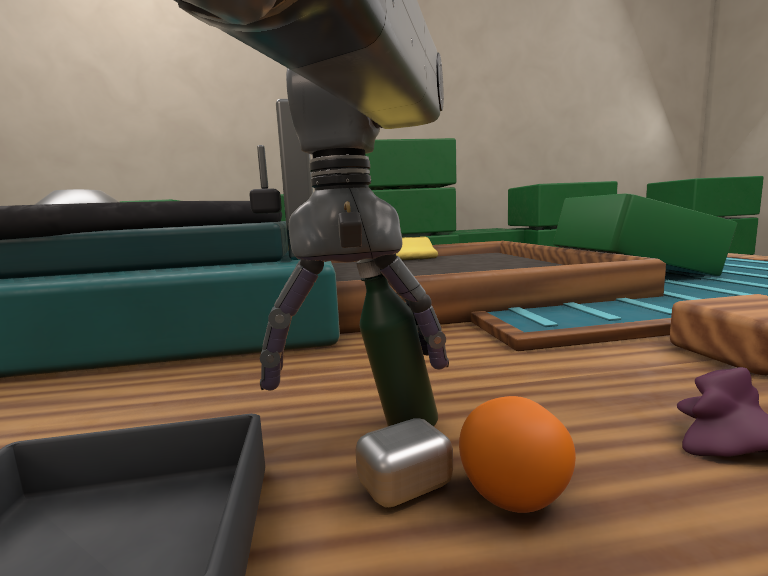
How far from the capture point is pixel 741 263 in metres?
1.435

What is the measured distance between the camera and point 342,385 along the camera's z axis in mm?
606

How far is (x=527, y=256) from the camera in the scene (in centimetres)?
155.3

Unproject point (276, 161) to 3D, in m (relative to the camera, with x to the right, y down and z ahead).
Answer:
(-0.968, -1.139, 3.698)

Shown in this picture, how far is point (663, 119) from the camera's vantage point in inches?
168.19

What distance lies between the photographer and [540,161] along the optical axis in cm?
412.0

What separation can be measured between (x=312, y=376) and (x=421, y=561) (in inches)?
15.11

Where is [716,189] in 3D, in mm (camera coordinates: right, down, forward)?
(2547, -755, 3146)

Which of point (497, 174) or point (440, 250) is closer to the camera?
point (440, 250)

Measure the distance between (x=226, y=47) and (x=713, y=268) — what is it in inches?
149.56

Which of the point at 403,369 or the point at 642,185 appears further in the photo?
the point at 642,185

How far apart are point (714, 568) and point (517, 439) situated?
14.6 centimetres

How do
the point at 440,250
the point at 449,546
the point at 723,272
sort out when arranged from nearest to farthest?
the point at 449,546, the point at 723,272, the point at 440,250

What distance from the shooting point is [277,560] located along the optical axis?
300 millimetres

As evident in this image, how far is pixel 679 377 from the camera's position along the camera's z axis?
57.9 centimetres

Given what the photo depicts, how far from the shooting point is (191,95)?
349.6 cm

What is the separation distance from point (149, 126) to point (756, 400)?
4.144m

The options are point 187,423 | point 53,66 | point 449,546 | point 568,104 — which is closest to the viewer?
point 449,546

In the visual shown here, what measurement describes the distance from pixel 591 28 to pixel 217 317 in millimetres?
4747

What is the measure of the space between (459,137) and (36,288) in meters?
3.797

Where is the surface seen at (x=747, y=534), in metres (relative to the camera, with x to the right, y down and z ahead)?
(0.269, 0.182, 0.303)

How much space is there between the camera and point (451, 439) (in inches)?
17.67

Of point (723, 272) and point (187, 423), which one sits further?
point (723, 272)
